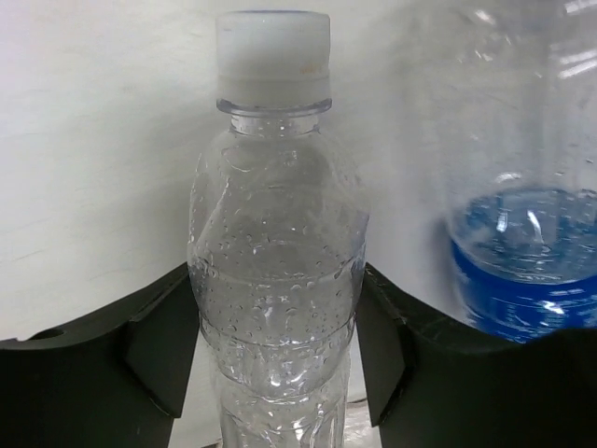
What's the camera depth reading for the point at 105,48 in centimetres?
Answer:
About 12.6 cm
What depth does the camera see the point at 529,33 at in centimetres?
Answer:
About 14.0 cm
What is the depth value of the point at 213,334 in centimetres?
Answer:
About 12.5 cm
